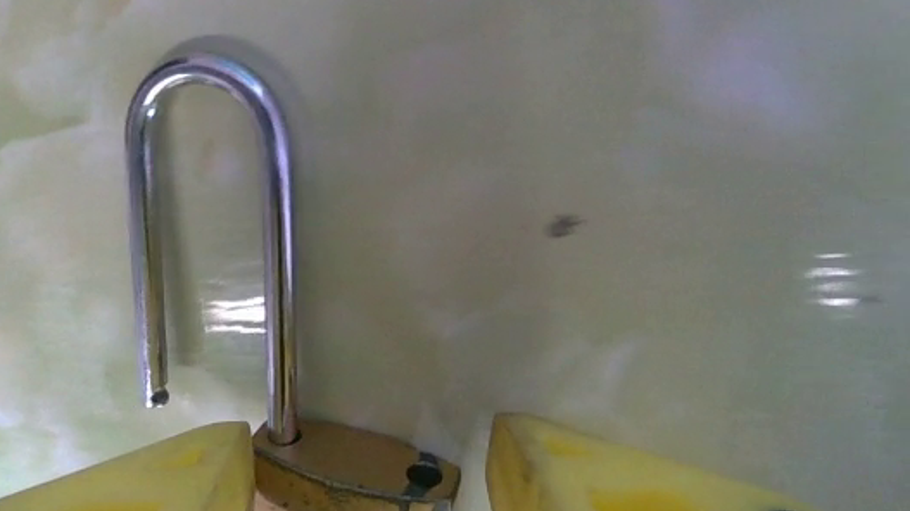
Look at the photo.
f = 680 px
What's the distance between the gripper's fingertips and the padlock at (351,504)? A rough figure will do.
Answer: 8 millimetres
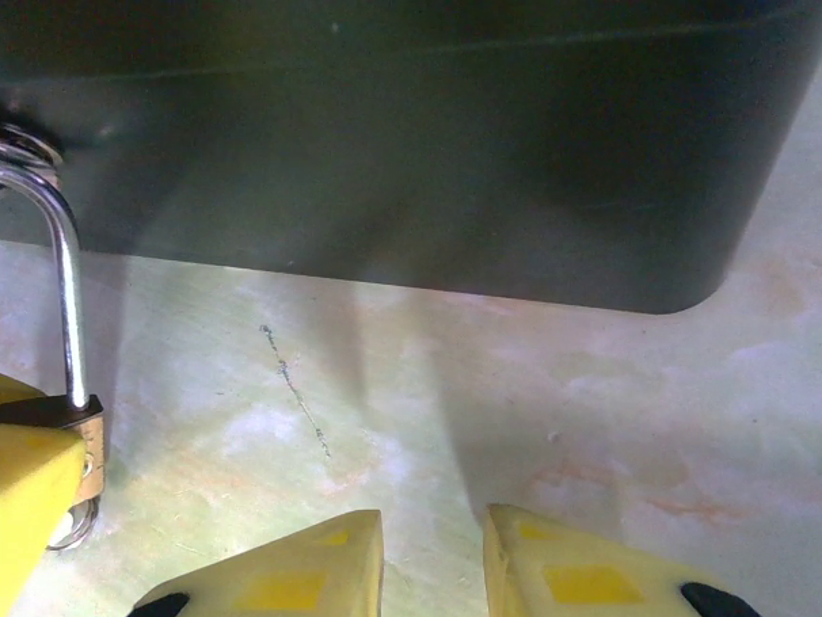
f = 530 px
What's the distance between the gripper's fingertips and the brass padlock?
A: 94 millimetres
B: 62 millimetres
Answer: A
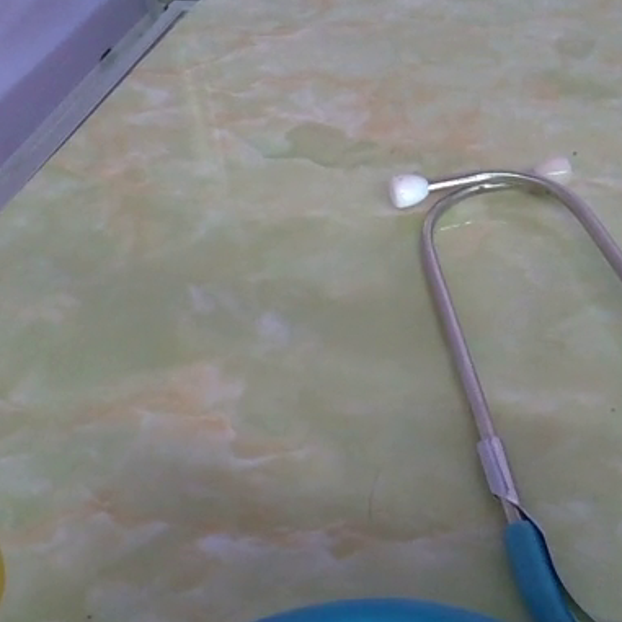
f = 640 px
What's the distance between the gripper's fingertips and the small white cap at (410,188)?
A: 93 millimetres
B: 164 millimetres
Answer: B
